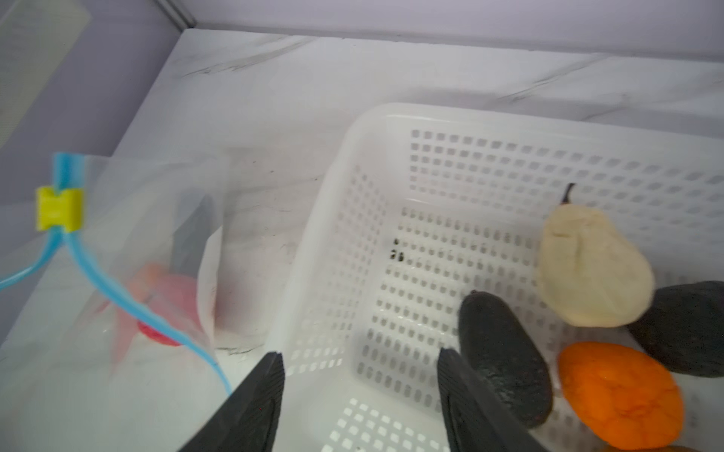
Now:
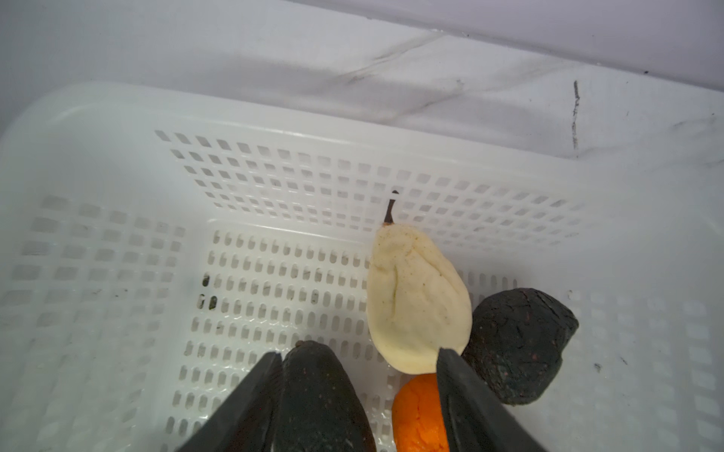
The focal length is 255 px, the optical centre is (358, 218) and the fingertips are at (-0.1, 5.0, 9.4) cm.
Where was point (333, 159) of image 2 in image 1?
[535, 148]
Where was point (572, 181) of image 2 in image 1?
out of view
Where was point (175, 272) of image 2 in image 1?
[381, 230]
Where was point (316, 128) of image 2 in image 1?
[529, 125]
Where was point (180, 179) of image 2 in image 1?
[402, 165]
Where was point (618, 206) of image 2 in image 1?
out of view
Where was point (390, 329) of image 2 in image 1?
[573, 279]
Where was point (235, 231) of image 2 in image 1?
[417, 209]
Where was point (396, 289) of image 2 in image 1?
[579, 248]
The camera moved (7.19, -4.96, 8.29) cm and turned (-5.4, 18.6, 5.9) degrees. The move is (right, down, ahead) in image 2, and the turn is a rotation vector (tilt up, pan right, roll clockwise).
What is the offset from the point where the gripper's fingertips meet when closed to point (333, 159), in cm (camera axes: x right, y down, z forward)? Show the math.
Same point in image 1: (535, 148)
Lens distortion: small
With the camera's turn undone = (535, 148) rotated by (5.4, -18.6, -5.9) degrees = (427, 121)
Disparity in x = 427 − 333 = 94 px
Pixels from centre = 427 − 358 = 69 px
Depth = (focal length × move right − pixels from centre × move ahead) ÷ disparity = (255 × 7.19 − 69 × 8.29) ÷ 94 = (1833.45 − 572.01) ÷ 94 = 1261.44 ÷ 94 = 13.4 cm
Right of the camera ≈ -1.3 cm
Down from the camera ≈ -2.9 cm
From the fingertips = (right, down, depth) − fingertips = (-1.3, -2.9, 13.4) − (-0.1, 5.0, 9.4) = (-1.2, -7.9, 4.0) cm
Between the fingers? no
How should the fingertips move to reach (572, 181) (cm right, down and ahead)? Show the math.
Same point in image 1: out of view, so can't triangulate
Depth ≈ 12.6 cm
Right of the camera = (x − centre x) × depth ÷ focal length = (572 − 358) × 12.6 ÷ 255 = 10.6 cm
Down from the camera = (y − centre y) × depth ÷ focal length = (181 − 218) × 12.6 ÷ 255 = -1.8 cm
From the fingertips = (right, down, depth) − fingertips = (10.6, -1.8, 12.6) − (-0.1, 5.0, 9.4) = (10.7, -6.8, 3.2) cm
Between the fingers? no
